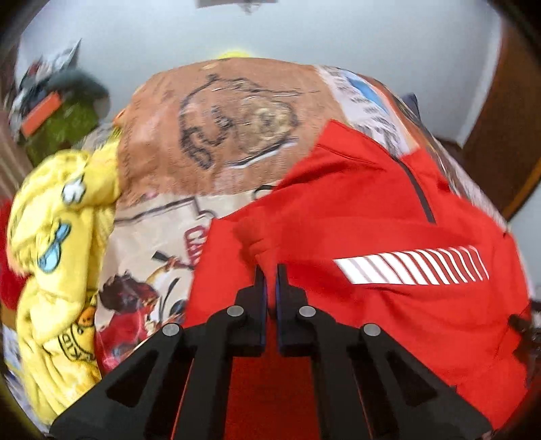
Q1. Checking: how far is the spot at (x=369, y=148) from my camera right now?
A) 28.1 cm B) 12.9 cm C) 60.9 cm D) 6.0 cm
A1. A

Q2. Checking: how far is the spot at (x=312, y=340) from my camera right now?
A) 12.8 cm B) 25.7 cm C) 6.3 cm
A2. C

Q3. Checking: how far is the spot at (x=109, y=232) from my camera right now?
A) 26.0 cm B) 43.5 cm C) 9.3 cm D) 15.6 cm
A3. A

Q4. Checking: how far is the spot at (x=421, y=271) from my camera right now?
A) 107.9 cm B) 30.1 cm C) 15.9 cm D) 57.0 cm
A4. C

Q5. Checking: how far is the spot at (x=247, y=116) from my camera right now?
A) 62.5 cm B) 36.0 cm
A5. B

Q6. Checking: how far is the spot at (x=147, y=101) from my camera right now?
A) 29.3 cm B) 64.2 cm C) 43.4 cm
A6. A

